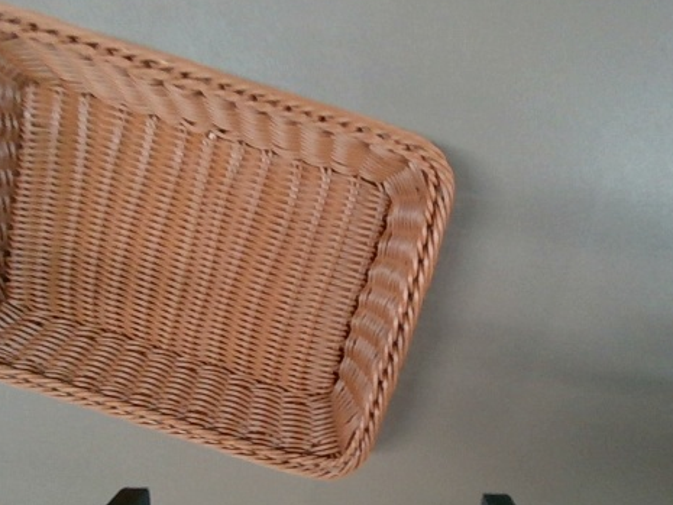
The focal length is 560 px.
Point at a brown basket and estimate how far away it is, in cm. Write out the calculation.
Pixel: (168, 243)
Endpoints: (94, 406), (202, 67)
Apparent span = sqrt((202 - 94)**2 + (406 - 67)**2) = 356 px
True span ~ 24.5 cm
Distance = focal length * true span / apparent span = 560 * 24.5 / 356 = 38.5 cm
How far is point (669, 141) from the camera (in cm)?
38.9
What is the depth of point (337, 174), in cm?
40.4
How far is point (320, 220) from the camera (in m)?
0.41
